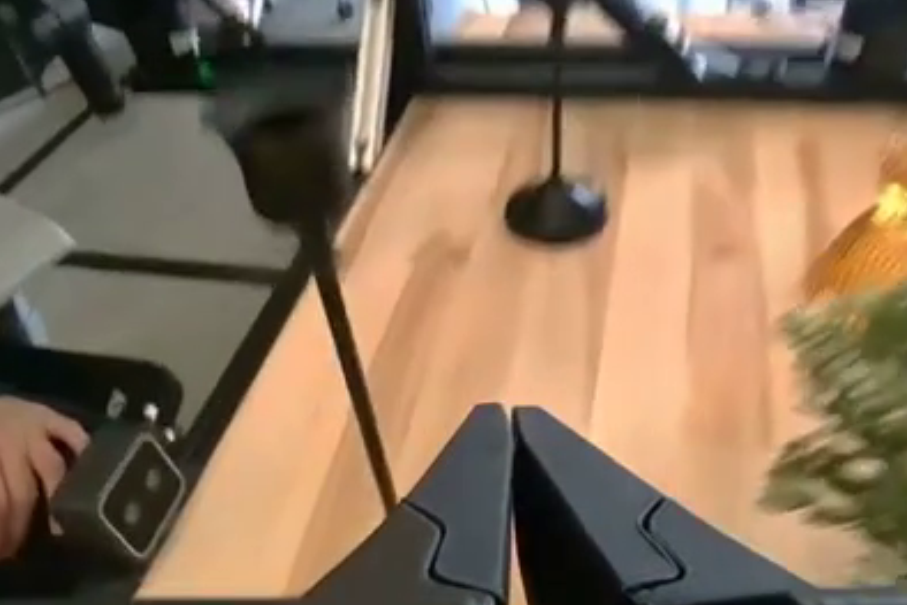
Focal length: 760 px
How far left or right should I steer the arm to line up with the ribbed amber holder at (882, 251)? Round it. Right: 22 centimetres
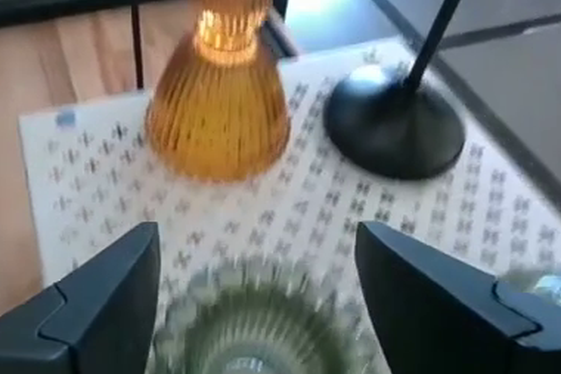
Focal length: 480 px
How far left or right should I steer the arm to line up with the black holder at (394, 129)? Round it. Right: 7 centimetres
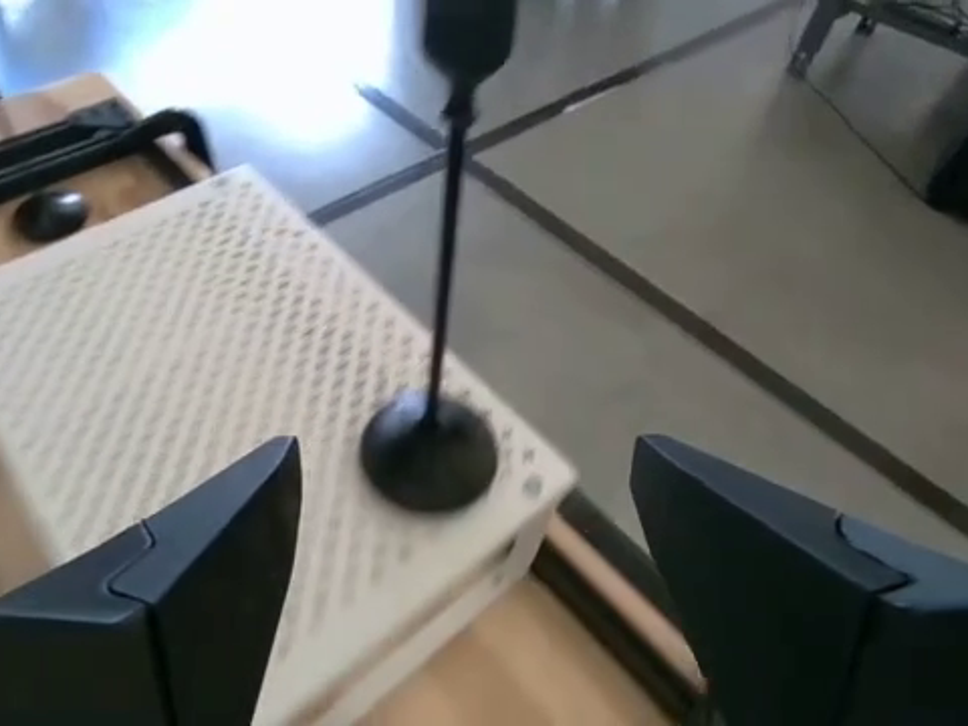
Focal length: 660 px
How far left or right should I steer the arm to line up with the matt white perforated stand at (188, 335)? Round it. Left: 14 centimetres
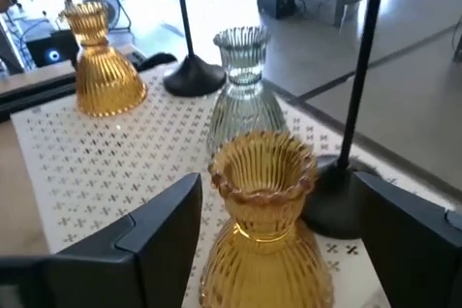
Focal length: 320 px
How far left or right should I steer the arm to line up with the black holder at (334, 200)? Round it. Right: 4 centimetres
